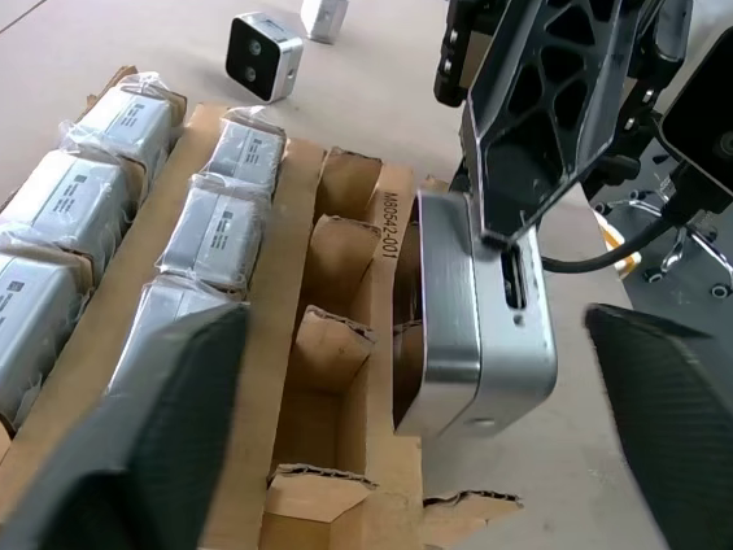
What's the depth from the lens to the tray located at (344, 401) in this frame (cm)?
17.8
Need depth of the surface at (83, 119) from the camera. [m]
0.177
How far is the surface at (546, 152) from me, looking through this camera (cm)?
10.1
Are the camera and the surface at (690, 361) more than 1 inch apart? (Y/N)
Y.
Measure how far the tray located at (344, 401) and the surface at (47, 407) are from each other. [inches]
3.5
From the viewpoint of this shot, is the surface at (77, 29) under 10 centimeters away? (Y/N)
N.
